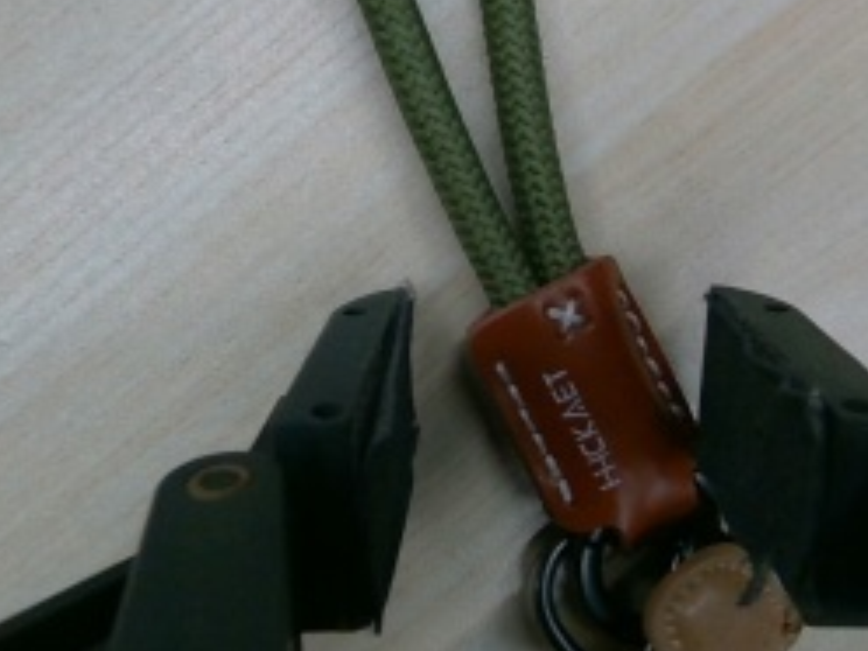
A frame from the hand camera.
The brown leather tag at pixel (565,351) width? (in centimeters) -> ~2.2 cm.
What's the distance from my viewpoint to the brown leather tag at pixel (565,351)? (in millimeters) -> ~100 mm.
